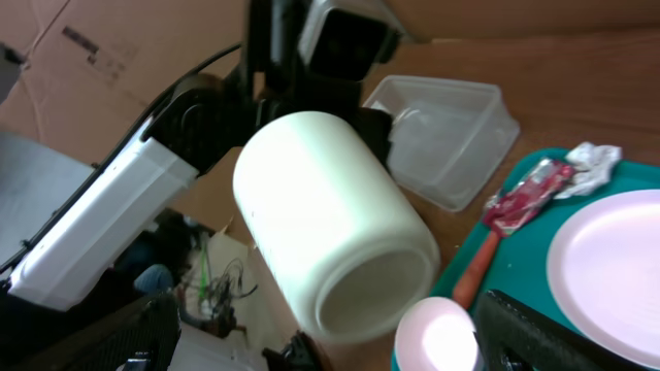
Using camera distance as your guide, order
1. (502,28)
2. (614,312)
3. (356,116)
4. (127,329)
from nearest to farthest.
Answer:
(127,329) < (356,116) < (614,312) < (502,28)

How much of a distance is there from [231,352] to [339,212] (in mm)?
405

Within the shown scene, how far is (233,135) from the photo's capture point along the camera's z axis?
27.1 cm

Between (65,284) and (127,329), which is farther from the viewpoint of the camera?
(65,284)

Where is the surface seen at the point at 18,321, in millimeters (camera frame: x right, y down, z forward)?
(-262, 116, 282)

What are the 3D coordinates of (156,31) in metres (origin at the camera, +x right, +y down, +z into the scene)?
(-0.387, -0.346, 0.751)

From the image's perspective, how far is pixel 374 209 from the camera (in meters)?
0.122

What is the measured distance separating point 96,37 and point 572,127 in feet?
3.036

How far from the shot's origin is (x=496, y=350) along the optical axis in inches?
3.34

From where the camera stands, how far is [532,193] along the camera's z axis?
46.4 centimetres

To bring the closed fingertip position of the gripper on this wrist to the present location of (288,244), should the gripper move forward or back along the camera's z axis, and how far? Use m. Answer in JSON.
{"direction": "forward", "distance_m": 0.032}

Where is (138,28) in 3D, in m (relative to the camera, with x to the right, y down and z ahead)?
(-0.419, -0.346, 0.737)

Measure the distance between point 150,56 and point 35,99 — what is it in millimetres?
256

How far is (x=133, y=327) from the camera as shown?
73 mm

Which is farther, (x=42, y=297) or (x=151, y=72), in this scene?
(x=151, y=72)

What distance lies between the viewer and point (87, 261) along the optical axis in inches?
11.52

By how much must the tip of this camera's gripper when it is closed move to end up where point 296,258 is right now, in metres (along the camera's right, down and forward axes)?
(-0.011, -0.008, 0.027)

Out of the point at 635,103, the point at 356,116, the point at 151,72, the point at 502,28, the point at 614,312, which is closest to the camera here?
the point at 356,116

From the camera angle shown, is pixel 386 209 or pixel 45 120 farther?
pixel 45 120

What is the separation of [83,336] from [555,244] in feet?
1.599

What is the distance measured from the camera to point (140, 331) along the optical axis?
0.250 ft

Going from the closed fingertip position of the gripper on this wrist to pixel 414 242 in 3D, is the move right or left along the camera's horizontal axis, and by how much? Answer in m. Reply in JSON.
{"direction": "right", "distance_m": 0.032}

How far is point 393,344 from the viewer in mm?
533

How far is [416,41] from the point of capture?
98.9 cm

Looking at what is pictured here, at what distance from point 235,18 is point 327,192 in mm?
811

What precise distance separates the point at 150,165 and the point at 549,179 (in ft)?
1.578

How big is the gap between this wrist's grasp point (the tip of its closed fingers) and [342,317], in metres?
0.041
